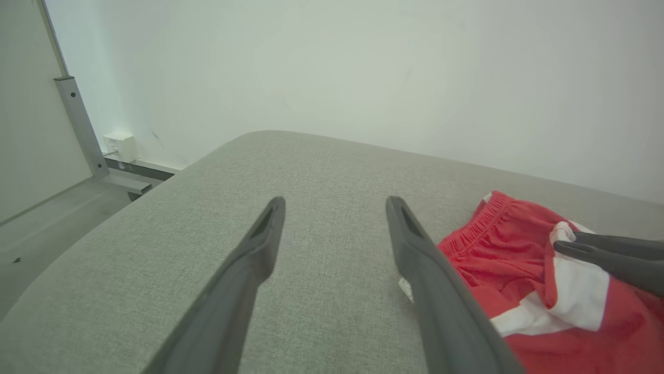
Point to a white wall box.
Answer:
[120, 145]

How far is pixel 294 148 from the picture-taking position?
1.486 ft

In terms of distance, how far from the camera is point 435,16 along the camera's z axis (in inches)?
20.76

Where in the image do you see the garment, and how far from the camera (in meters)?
(498, 244), 0.253 meters

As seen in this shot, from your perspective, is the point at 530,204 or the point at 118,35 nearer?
the point at 530,204

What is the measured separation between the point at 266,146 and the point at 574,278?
44.0cm

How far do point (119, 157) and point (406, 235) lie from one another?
3.625 ft

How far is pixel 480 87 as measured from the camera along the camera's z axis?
571 mm

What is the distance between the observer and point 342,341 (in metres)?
0.19

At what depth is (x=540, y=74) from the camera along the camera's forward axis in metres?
0.53

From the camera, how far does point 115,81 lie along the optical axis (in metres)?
0.76

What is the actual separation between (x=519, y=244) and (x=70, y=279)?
433mm

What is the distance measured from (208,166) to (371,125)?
430mm

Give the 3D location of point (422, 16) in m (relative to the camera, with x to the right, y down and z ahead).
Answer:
(0.197, -0.396, 0.532)

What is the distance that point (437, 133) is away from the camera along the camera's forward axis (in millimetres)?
638

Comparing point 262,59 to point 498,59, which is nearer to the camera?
point 498,59

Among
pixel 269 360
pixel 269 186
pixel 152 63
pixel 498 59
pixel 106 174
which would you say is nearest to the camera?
pixel 269 360

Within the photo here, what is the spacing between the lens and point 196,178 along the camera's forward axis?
1.166 ft

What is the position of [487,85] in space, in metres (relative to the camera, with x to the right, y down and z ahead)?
(0.359, -0.259, 0.566)
